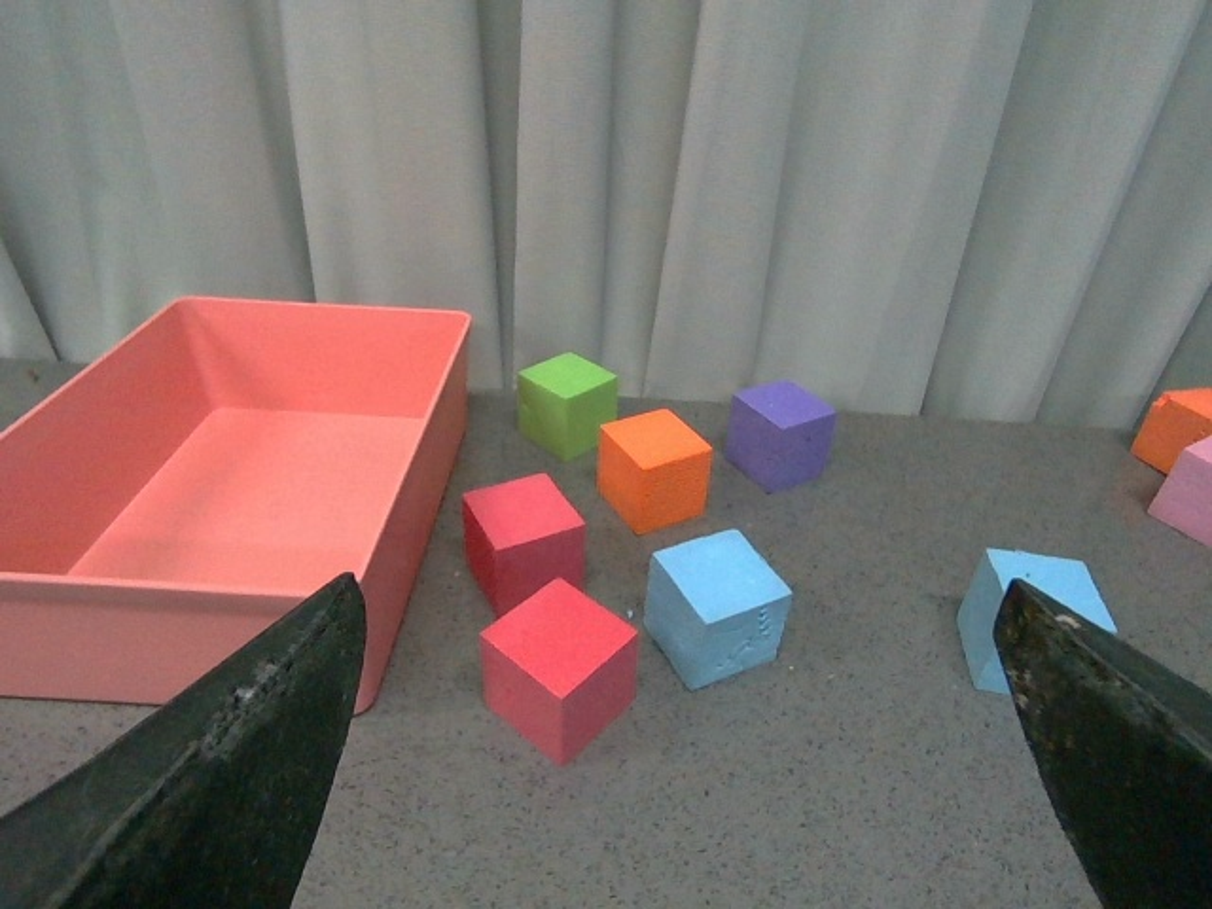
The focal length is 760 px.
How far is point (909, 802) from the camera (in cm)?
38.5
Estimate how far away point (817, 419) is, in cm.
58.3
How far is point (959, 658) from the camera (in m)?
0.470
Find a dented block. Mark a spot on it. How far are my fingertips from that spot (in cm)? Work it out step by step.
Where the fingertips would meet: at (681, 602), depth ≈ 10.2 cm
Dented block: at (561, 658), depth ≈ 37.5 cm
Ahead = object depth - fingertip depth = 37.5 - 10.2 = 27.3 cm
Right of the fingertips ≈ -3.2 cm
Down from the fingertips ≈ 7.7 cm
Total distance = √(ahead² + right² + down²) = √(27.3² + (-3.2)² + 7.7²) = 28.5 cm
